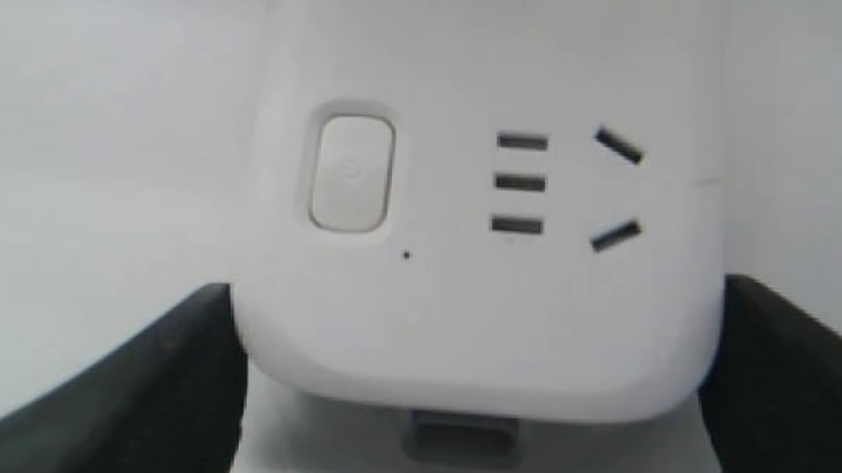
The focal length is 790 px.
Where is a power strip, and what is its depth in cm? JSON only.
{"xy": [483, 226], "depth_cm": 10.4}
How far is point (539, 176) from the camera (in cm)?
10.7
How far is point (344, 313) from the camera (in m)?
0.102
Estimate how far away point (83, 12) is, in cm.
15.7
